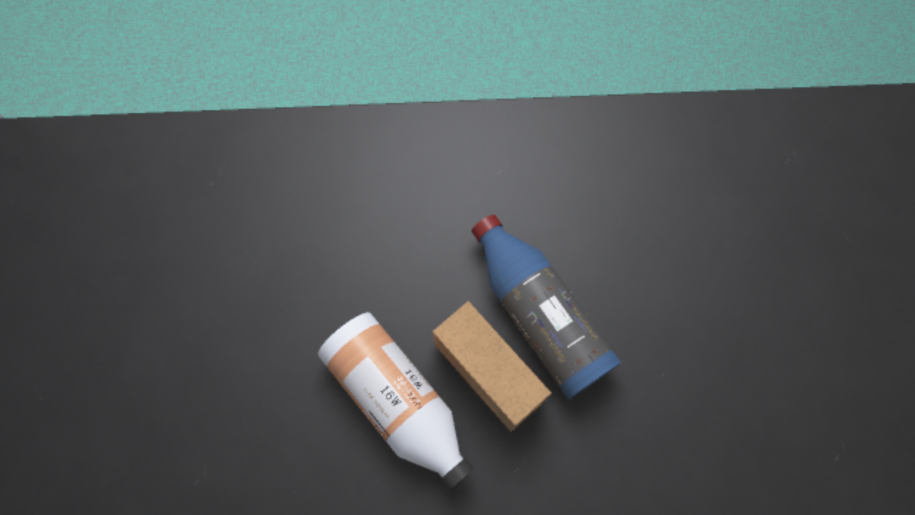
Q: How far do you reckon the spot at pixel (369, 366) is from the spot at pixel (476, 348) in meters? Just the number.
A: 0.10
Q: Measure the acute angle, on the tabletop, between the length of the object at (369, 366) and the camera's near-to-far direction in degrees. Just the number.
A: 38
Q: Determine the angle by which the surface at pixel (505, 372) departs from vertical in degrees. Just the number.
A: 90
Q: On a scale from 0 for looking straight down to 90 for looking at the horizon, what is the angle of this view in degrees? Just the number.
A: 16
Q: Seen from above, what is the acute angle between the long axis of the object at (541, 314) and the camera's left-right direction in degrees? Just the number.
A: 57
